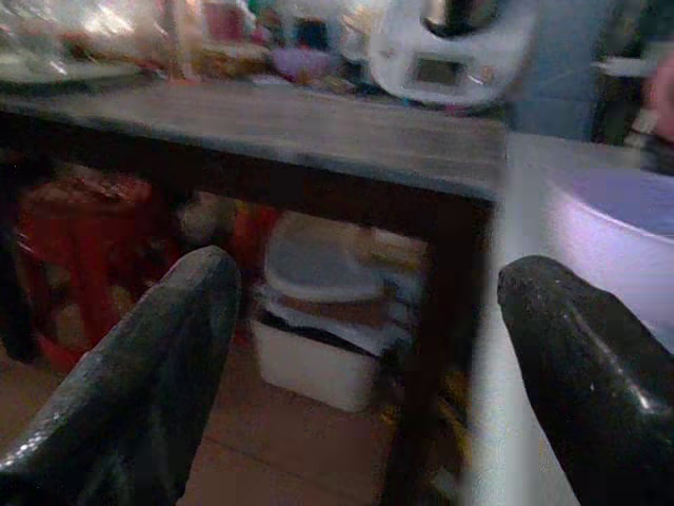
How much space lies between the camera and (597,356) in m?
0.065

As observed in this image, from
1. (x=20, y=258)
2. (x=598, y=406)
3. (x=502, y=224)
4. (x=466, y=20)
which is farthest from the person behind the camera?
(x=20, y=258)

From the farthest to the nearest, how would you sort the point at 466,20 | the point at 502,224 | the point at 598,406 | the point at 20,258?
1. the point at 20,258
2. the point at 466,20
3. the point at 502,224
4. the point at 598,406

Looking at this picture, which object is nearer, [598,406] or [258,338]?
[598,406]

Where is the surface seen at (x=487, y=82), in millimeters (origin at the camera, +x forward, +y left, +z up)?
(761, -272, 292)

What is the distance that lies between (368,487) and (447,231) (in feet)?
2.154

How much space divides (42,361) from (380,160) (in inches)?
43.43

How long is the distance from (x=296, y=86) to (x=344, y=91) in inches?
4.16

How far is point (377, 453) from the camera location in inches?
37.25

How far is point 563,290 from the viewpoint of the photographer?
0.076 meters

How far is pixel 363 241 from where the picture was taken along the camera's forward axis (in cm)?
113.9

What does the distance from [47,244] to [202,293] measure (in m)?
0.991

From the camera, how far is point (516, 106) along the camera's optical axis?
765 millimetres

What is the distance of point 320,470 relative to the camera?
905mm

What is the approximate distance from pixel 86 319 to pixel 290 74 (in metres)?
0.699

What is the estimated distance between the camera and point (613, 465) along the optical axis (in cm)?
6.1

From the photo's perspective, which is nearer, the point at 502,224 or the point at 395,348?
the point at 502,224

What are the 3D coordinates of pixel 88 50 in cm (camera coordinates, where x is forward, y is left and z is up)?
(91.4, 52.9, 42.0)

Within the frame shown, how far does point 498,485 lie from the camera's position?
0.617 ft

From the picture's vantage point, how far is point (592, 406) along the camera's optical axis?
6.6 cm

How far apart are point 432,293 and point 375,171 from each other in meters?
0.172

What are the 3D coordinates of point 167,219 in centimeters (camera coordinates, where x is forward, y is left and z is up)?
(99.5, 39.2, 6.1)

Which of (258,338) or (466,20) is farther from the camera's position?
(258,338)
